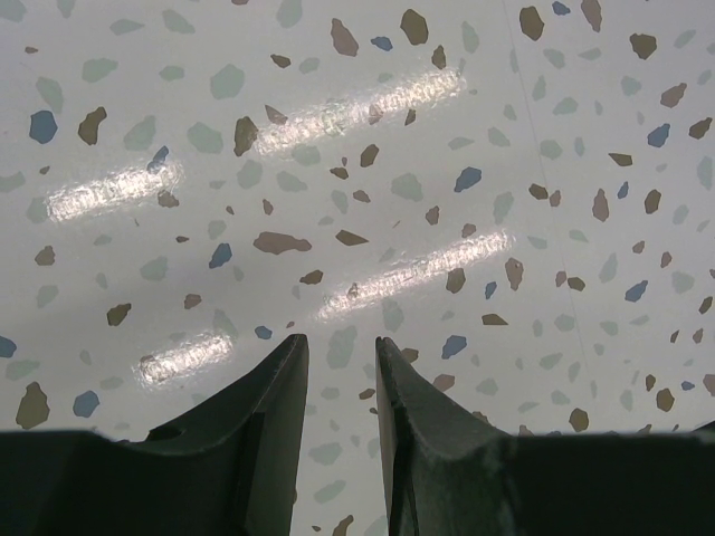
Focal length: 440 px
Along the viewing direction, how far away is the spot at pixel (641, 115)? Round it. 27 centimeters or so.
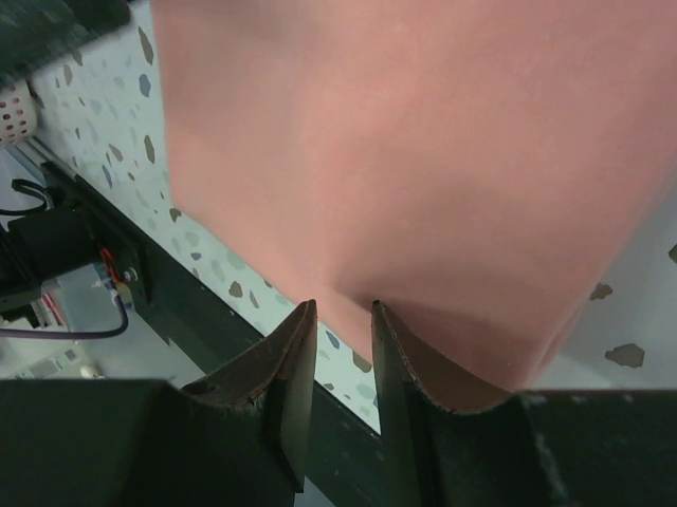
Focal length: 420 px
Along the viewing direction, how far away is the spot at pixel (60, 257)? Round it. 38 centimeters or so.
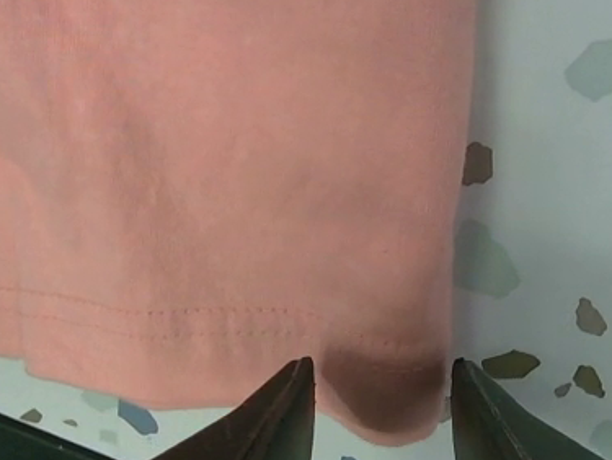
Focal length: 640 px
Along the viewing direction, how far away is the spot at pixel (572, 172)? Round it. 12 centimeters or so.
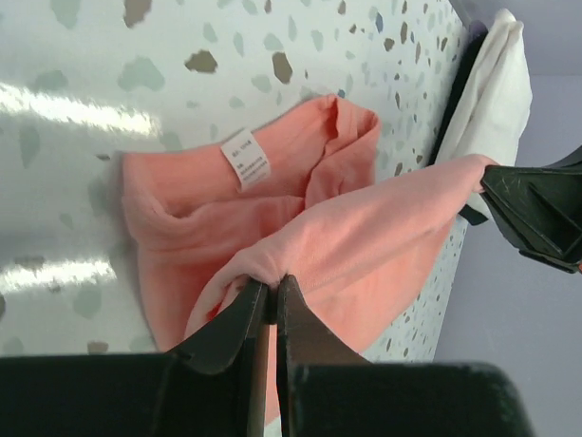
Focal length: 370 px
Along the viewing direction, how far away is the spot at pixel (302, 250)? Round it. 15 centimeters or so.
